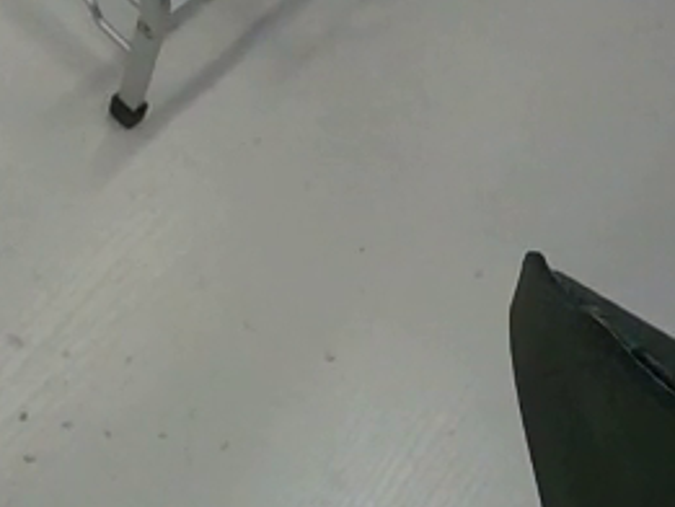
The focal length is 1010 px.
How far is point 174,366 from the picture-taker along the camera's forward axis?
398mm

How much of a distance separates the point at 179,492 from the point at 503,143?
0.739 feet

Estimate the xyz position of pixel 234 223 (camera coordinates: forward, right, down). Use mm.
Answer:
(428, -44, -13)

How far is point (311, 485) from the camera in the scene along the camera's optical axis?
0.397 meters

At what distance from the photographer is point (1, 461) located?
364mm

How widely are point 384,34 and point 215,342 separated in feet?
0.594

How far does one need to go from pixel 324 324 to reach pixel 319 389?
2.7 centimetres

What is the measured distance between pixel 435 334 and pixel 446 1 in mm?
179

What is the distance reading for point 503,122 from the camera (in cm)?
49.3

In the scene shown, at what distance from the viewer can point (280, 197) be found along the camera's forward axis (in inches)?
17.33

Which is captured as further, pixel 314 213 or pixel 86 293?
pixel 314 213

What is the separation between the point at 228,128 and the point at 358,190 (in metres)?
0.064

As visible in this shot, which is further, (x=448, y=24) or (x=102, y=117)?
(x=448, y=24)

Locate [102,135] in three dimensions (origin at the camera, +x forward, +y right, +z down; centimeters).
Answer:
(42.5, -10.1, -5.0)

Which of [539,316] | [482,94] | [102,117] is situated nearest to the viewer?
[539,316]

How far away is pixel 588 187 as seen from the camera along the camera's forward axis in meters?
0.494

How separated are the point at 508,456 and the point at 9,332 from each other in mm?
208

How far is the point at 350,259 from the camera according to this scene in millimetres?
439

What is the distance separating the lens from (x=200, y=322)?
408 mm

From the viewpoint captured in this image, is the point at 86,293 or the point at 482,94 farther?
the point at 482,94

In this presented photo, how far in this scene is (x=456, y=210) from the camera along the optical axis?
465mm

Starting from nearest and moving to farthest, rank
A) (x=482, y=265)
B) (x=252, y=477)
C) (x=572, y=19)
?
1. (x=252, y=477)
2. (x=482, y=265)
3. (x=572, y=19)

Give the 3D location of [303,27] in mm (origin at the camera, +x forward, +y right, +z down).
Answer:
(480, -16, -109)
